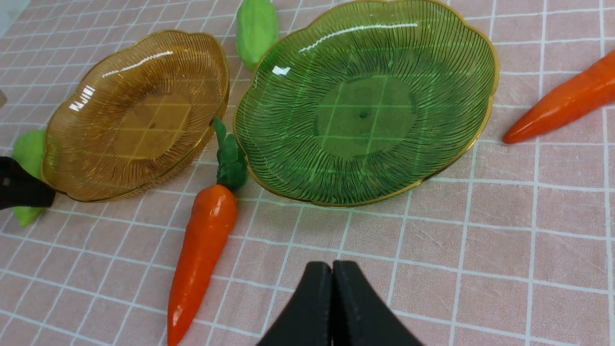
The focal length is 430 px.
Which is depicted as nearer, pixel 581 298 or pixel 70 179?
pixel 581 298

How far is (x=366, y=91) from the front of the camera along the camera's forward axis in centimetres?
41.8

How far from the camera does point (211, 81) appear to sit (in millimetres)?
500

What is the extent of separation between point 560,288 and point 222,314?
256 mm

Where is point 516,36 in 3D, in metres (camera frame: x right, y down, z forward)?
(0.180, -0.130, 0.395)

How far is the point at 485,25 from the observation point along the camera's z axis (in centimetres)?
41.3

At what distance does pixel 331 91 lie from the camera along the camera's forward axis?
43.1 centimetres

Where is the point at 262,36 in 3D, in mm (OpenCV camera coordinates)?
(-56, -149, 450)

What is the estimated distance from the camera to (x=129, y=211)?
0.472 meters

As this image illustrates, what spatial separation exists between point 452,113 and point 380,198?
111 millimetres

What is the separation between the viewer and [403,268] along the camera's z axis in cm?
32.9

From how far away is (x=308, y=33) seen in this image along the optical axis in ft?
1.426

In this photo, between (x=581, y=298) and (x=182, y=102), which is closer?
(x=581, y=298)

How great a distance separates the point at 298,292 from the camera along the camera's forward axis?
9.6 centimetres

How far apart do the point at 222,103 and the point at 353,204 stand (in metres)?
0.212

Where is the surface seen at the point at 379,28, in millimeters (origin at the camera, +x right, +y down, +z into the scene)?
(60, -147, 420)

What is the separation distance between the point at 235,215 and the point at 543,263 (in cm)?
25.7

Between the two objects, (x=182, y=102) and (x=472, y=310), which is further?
(x=182, y=102)

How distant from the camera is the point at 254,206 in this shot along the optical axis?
41.0cm

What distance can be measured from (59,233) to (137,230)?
117 mm

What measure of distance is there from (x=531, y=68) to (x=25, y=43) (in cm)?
80.9
